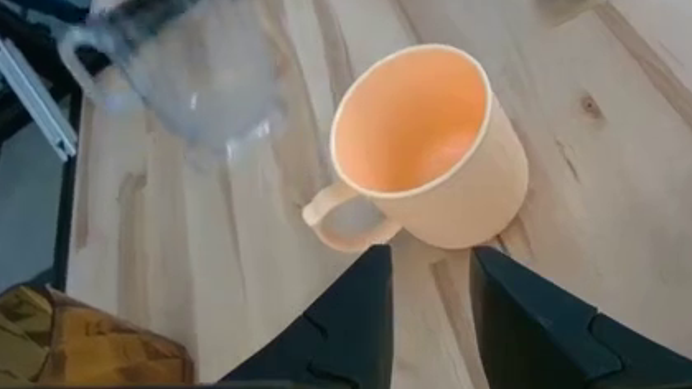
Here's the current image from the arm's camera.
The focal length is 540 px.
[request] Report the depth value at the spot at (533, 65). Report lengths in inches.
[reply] 13.3 inches.
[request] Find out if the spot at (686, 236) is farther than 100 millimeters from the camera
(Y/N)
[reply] Y.
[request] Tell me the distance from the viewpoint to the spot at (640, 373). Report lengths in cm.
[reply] 5.9 centimeters.
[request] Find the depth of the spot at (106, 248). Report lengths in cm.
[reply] 49.2 centimeters.
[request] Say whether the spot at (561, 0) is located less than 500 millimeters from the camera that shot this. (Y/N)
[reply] Y.
